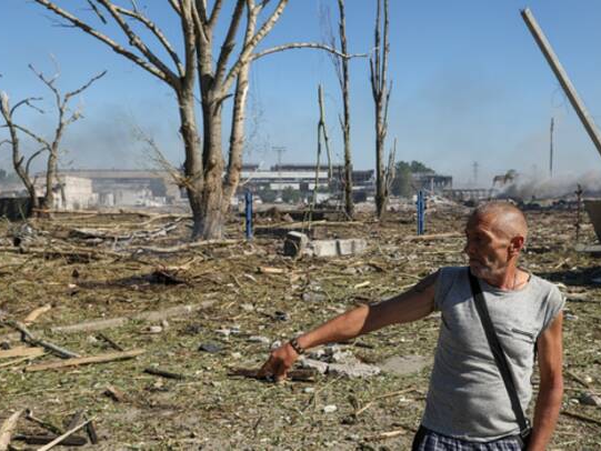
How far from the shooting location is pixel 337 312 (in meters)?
8.15

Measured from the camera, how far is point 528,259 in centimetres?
1314

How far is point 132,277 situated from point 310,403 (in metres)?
5.53

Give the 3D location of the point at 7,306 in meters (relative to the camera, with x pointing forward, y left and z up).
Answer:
(7.81, 3.50, -0.96)

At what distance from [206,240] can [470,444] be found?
37.2 ft

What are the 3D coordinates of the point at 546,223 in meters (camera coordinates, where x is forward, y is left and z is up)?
(24.19, -8.99, 0.06)

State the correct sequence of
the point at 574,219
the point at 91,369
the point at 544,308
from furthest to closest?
the point at 574,219
the point at 91,369
the point at 544,308

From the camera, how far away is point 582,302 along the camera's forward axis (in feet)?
28.5

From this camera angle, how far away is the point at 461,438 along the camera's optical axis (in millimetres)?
2473

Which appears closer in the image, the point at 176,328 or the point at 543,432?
the point at 543,432

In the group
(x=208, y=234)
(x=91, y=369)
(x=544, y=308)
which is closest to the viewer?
(x=544, y=308)

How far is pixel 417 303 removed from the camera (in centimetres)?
260

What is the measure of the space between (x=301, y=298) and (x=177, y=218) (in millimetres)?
8321

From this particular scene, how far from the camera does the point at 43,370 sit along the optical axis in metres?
5.69

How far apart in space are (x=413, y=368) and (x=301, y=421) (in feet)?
5.30

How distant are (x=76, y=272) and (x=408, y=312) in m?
8.12

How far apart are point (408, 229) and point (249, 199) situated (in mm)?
7089

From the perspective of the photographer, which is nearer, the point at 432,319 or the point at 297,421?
the point at 297,421

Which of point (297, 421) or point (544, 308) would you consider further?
point (297, 421)

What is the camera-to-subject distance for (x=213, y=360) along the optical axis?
6.10 m

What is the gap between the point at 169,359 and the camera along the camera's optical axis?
6.10 metres

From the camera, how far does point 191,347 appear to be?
656 cm

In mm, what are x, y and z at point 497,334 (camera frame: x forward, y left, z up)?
(2418, -720, -401)
